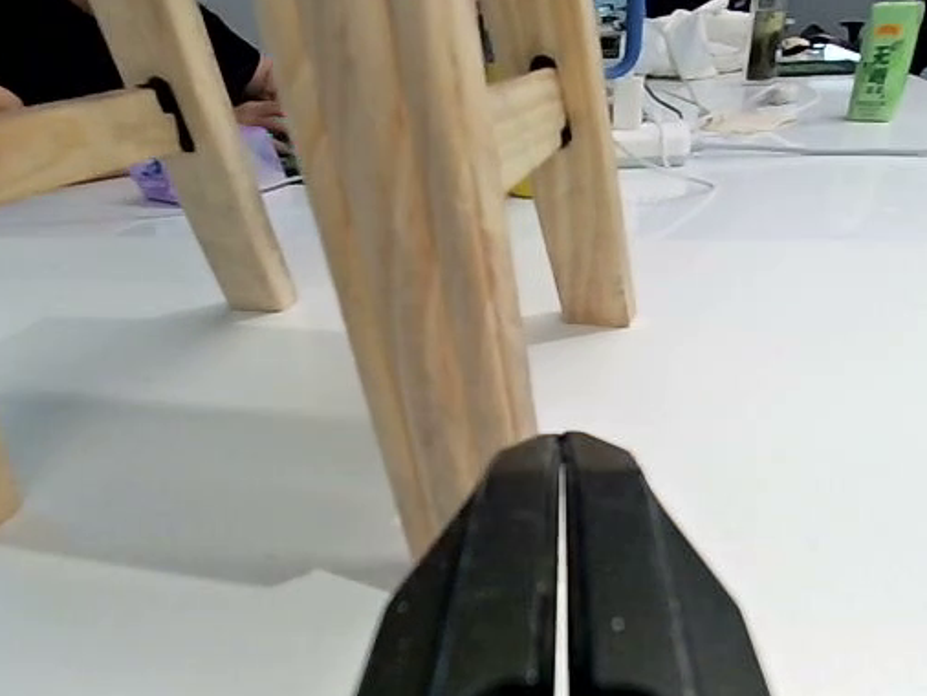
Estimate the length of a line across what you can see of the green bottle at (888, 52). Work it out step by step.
Physical span ≈ 6.0 cm
Endpoints: (861, 47), (911, 58)
Span in pixels = √((911 - 861)² + (58 - 47)²) = 51 px
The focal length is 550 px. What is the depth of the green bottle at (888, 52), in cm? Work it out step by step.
Distance from the camera = focal length × physical span / span in pixels = 550 × 6.0 / 51 = 64.7 cm
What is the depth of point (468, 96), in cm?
10.6
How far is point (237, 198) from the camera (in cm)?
28.6
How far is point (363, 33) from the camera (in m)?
0.10
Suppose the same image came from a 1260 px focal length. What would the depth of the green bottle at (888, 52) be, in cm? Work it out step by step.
Distance from the camera = focal length × physical span / span in pixels = 1260 × 6.0 / 51 = 148.2 cm
